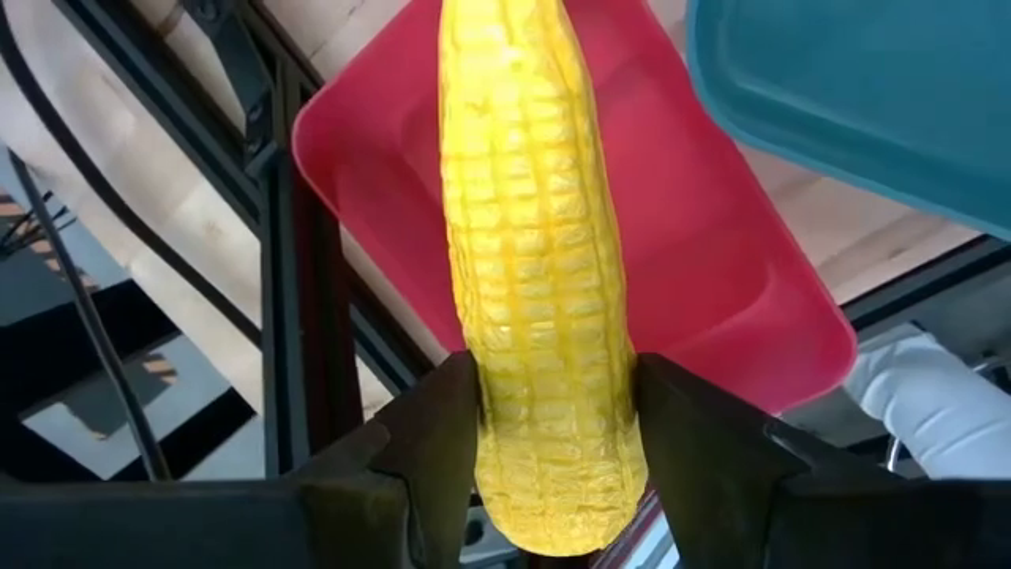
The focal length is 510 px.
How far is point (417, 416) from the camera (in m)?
0.076
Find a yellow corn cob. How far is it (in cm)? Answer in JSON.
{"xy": [534, 252], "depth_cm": 9.3}
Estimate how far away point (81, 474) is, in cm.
42.6
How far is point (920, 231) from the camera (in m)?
0.213
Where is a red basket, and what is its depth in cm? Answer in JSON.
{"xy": [732, 307], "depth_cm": 24.4}
